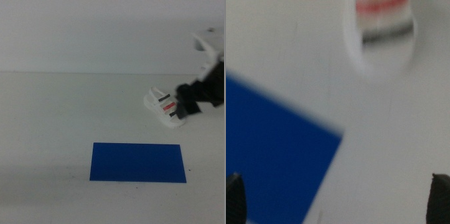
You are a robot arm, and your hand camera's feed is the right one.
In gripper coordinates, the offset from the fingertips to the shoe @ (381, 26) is 0.04 m right, 0.06 m up and 0.13 m forward.
